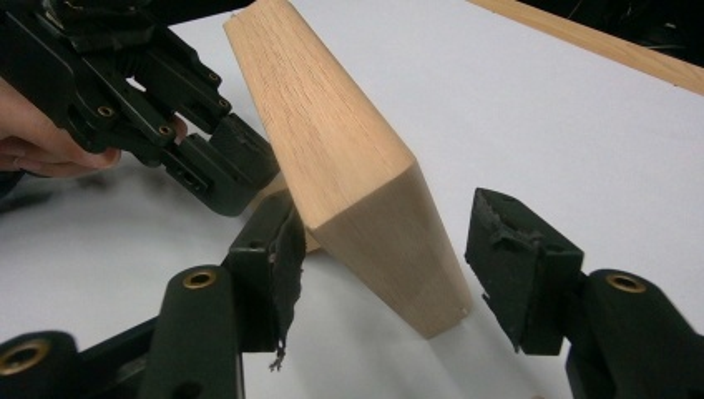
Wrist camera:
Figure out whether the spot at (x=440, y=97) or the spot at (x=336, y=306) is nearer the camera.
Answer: the spot at (x=336, y=306)
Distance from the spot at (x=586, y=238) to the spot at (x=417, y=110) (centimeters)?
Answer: around 15.4 centimeters
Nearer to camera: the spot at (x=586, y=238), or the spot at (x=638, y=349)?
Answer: the spot at (x=638, y=349)
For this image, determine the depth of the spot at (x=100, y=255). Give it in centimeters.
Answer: around 21.0 centimeters
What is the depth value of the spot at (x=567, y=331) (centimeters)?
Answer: around 7.2 centimeters
